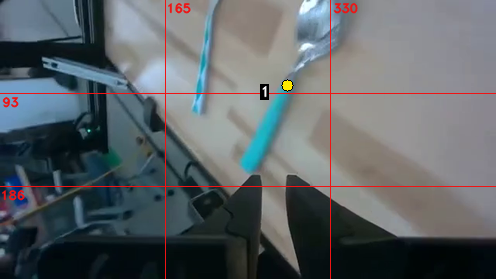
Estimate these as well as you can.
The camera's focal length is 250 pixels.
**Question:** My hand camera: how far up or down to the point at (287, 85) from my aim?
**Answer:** Moving 0.024 meters up aligns it.

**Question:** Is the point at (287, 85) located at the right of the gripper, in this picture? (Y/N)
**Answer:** Y

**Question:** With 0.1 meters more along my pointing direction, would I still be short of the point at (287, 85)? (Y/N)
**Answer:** Y

